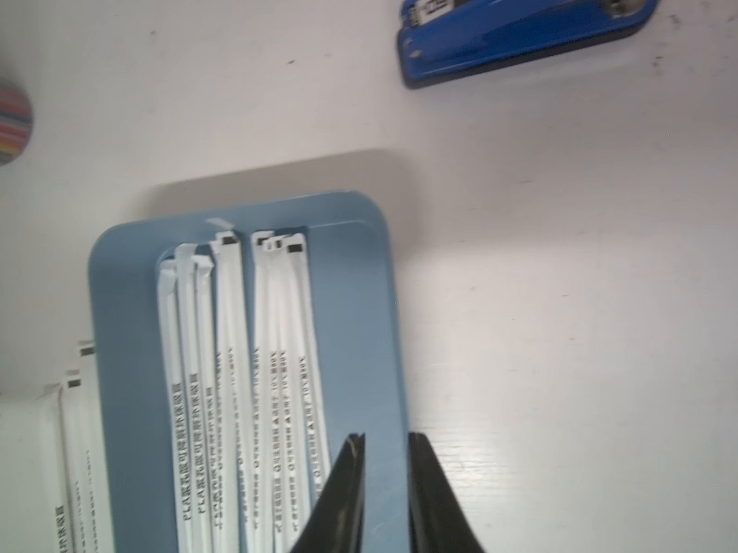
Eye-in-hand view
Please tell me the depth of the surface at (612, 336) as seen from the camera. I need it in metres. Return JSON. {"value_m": 0.186}
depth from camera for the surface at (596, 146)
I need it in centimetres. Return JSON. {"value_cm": 18.7}
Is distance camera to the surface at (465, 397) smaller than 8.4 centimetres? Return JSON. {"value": false}
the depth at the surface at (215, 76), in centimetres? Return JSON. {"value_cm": 22.0}
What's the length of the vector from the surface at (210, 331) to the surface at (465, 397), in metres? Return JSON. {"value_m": 0.175}
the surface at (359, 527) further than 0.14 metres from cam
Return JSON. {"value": false}
